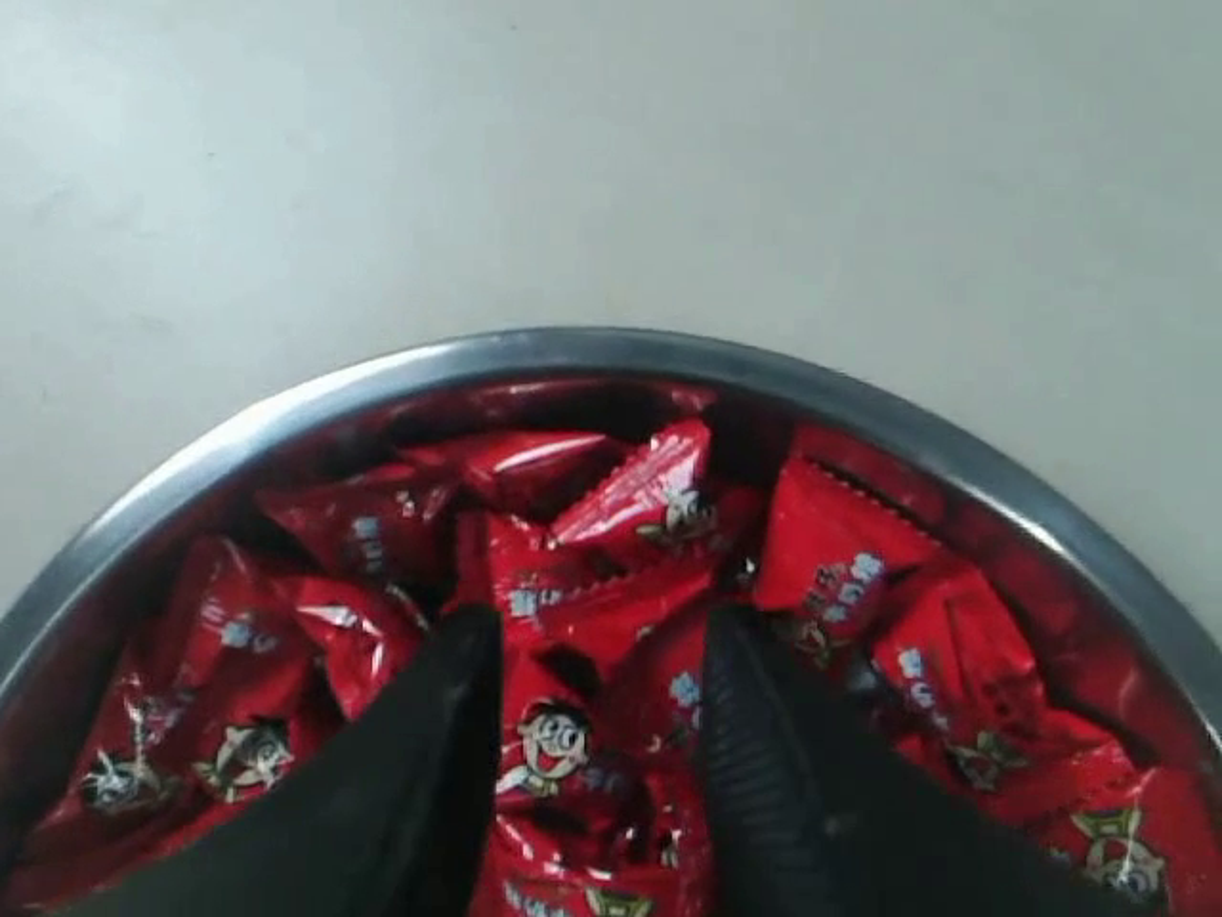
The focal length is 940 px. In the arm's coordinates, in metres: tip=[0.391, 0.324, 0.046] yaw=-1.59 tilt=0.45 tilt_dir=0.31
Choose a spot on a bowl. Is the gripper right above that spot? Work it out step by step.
Bowl: pixel (1083, 597)
Where the gripper would land: (631, 628)
Error right in the picture ~ 0.068 m
Error up in the picture ~ 0.008 m
Picture right, in the arm's axes = (cos(yaw), sin(yaw)) = (cos(-1.59), sin(-1.59)) = (-0.019, -1.000)
Picture up, in the arm's axes = (-sin(yaw), cos(yaw)) = (1.000, -0.019)
Move = error right * picture right + error up * picture up = 0.068 * (-0.019, -1.000) + 0.008 * (1.000, -0.019) = (0.007, -0.068) m
Target = tip + move = (0.391, 0.324) + (0.007, -0.068) = (0.398, 0.256) m
Length of the move = sqrt(0.007**2 + (-0.068)**2) = 0.068 m
Lined up (within 0.02 m)? 0.068 >= 0.02, so no
